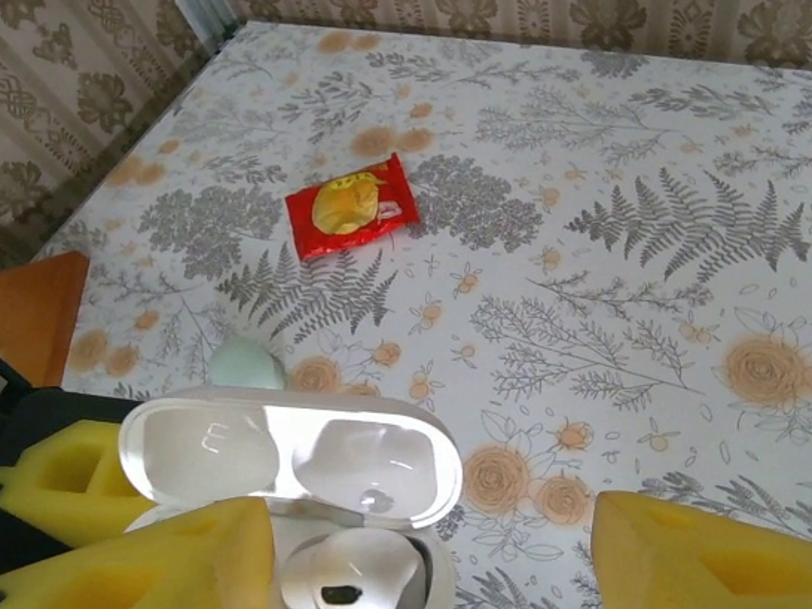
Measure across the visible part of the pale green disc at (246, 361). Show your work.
Physical size ≈ 5.1 cm
Endpoints: (211, 359), (280, 363)
Apparent size = √((280 - 211)² + (363 - 359)²) = 69 px
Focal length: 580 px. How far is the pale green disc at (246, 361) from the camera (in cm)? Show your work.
Distance from the camera = focal length · physical size / apparent size = 580 · 5.1 / 69 = 42.9 cm
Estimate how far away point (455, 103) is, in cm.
53.8
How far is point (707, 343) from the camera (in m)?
0.361
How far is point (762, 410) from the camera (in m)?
0.332
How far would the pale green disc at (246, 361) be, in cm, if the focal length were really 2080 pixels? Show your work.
Distance from the camera = focal length · physical size / apparent size = 2080 · 5.1 / 69 = 153.7 cm
